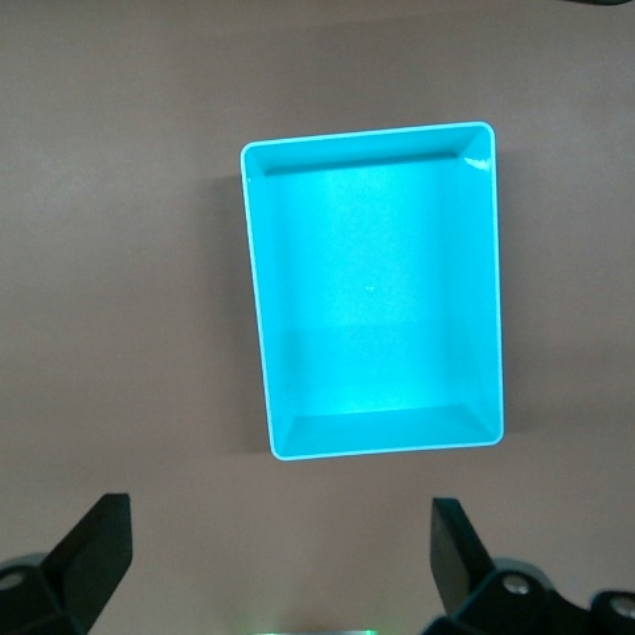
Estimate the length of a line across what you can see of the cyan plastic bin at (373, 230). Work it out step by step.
Actual size ~ 24.8 cm
Edge pixels: (257, 302), (498, 281)
Size in pixels = sqrt((498 - 257)**2 + (302 - 281)**2) = 242 px
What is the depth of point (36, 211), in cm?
60.8
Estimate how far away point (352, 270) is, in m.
0.61
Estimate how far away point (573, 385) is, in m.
0.63
